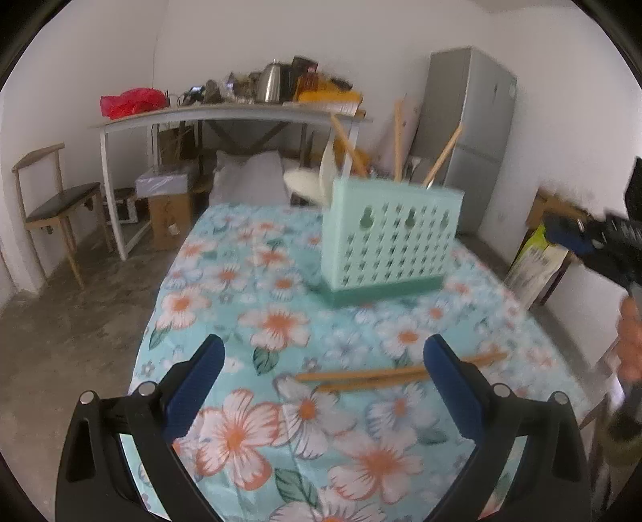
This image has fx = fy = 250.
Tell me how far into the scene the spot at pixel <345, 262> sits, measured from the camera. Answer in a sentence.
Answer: It's roughly 10.2 inches from the lens.
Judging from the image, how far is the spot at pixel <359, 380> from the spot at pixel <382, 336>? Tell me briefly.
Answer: Just about 2.4 inches.
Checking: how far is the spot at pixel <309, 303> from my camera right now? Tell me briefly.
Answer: Roughly 10.8 inches from the viewpoint.
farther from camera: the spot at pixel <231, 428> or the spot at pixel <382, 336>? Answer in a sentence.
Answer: It's the spot at pixel <382, 336>.
